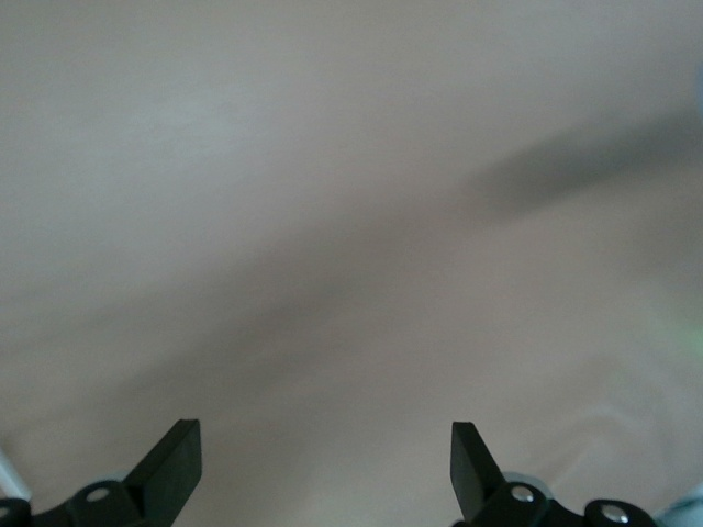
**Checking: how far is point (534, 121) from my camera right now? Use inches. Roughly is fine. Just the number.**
22

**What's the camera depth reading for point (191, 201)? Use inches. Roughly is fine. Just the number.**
18

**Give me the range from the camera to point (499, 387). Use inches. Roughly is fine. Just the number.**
25

